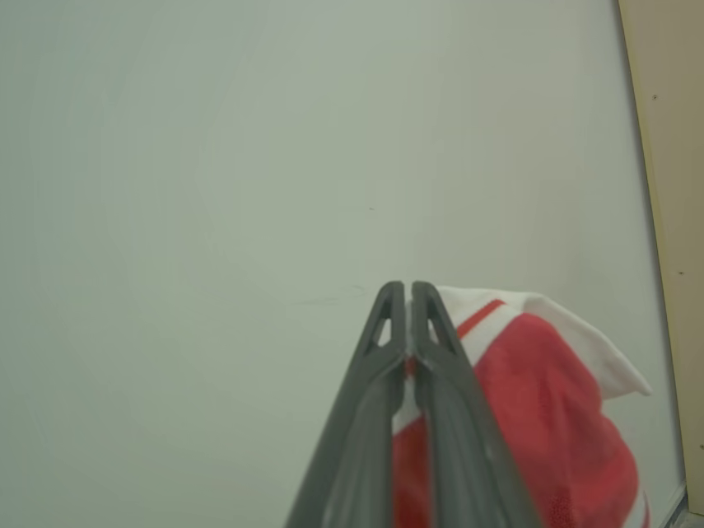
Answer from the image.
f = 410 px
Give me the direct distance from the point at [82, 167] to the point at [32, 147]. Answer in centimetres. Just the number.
3.9

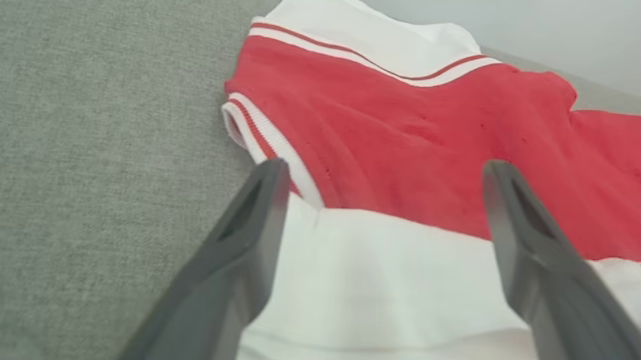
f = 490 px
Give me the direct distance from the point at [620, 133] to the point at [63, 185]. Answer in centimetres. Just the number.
31.5

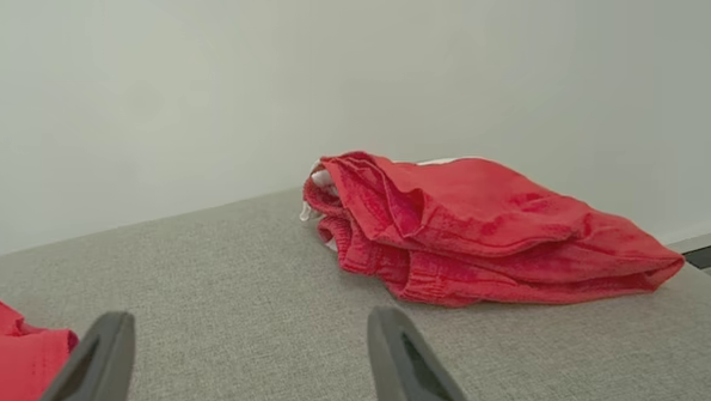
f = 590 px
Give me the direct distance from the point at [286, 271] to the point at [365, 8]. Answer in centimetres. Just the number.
37.1

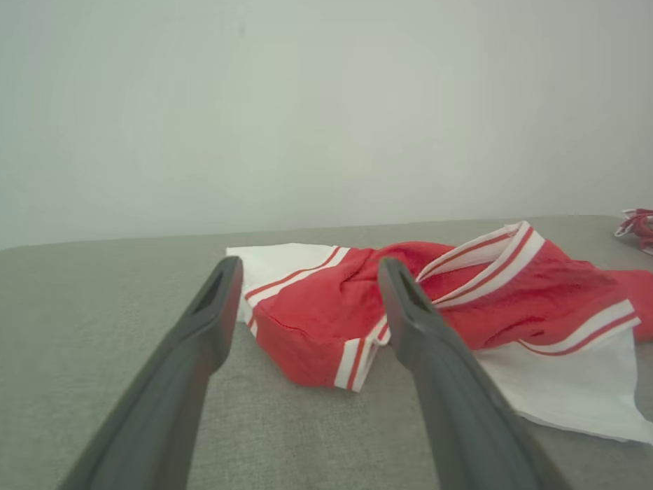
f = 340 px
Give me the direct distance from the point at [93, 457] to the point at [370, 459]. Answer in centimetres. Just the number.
18.3

